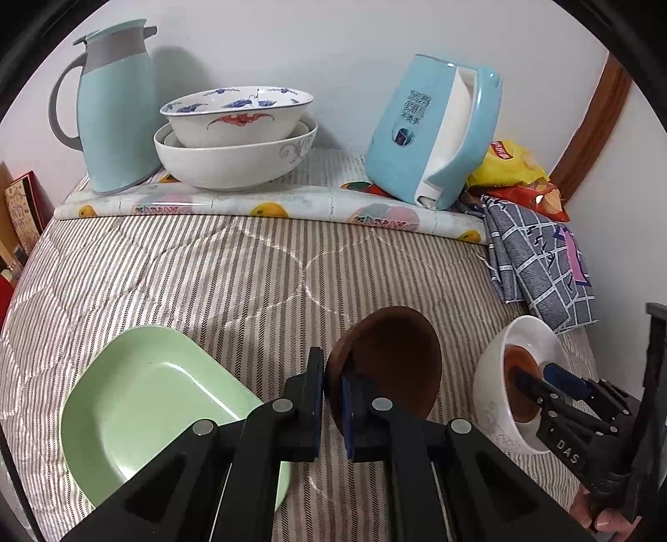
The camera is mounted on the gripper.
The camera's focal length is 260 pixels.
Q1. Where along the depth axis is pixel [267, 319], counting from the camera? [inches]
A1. I'd estimate 7.8 inches.

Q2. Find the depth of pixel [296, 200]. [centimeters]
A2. The camera is 24.7 centimeters from pixel [296, 200].

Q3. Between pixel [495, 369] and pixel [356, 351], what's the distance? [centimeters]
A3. They're about 10.8 centimeters apart.

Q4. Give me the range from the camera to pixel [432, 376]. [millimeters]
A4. It's roughly 123 millimeters from the lens.

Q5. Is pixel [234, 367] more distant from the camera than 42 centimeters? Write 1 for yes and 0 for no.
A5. 0

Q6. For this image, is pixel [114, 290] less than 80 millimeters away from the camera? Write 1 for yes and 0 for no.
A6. 0

